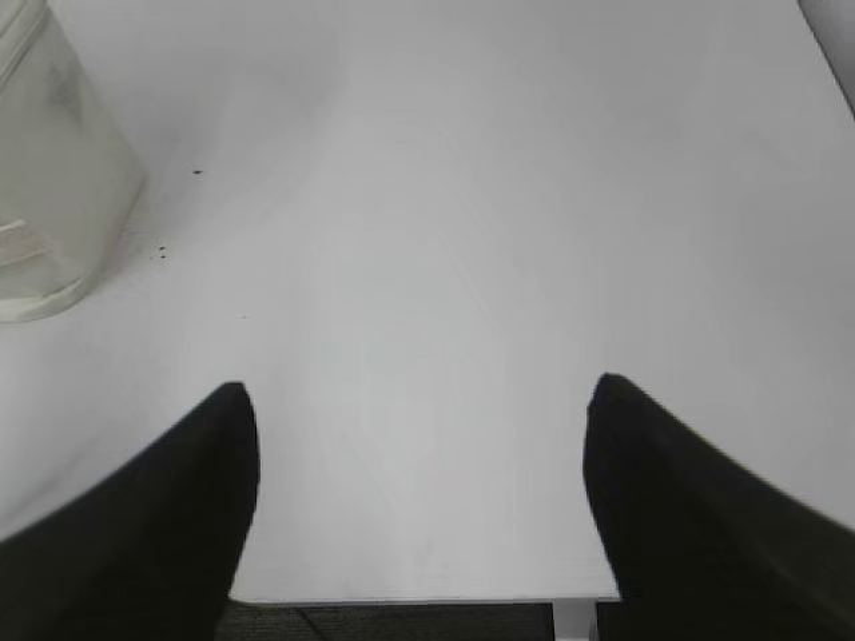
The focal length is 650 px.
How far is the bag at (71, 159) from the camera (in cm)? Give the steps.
Physical span ≈ 14.4 cm
Endpoints: (71, 46), (71, 305)
Span in pixels = 305 − 46 = 259 px
Depth = focal length × physical span ÷ span in pixels = 650 × 14.4 ÷ 259 = 36.1 cm
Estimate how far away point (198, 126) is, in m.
0.466
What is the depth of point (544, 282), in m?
0.388
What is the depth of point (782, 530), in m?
0.073
